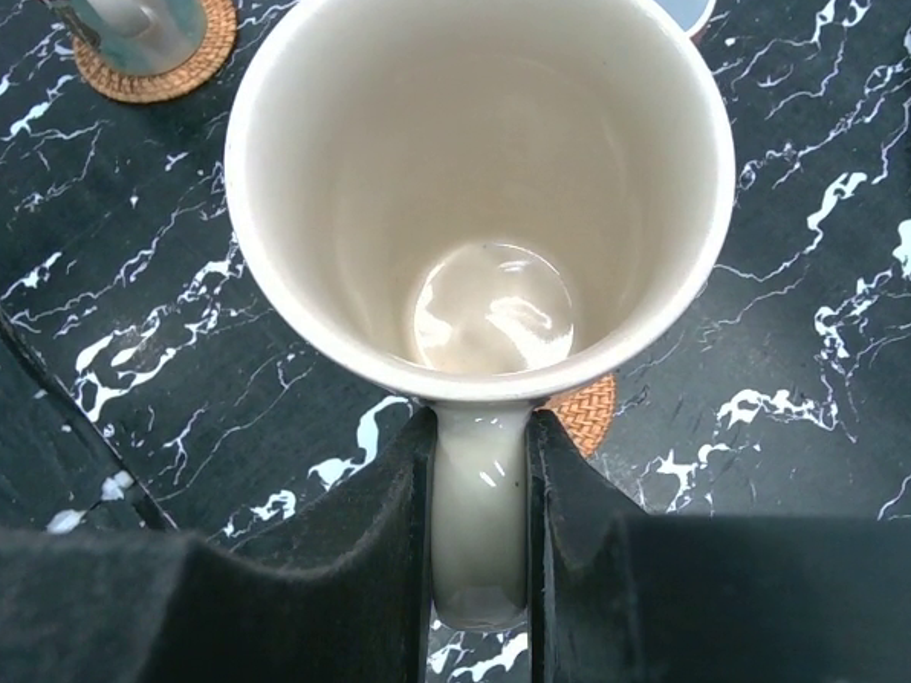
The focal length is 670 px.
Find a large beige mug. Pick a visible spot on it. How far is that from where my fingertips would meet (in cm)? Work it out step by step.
Where the fingertips would meet: at (484, 423), depth ≈ 14.9 cm
Large beige mug: at (482, 200), depth ≈ 17.1 cm
Forward = object depth - fingertip depth = 17.1 - 14.9 = 2.2 cm
Right of the fingertips ≈ -0.2 cm
Down from the fingertips ≈ -5.5 cm
Distance = √(forward² + right² + down²) = √(2.2² + (-0.2)² + (-5.5)²) = 5.9 cm
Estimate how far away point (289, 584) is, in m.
0.048
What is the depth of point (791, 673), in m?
0.029
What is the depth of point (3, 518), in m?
0.351
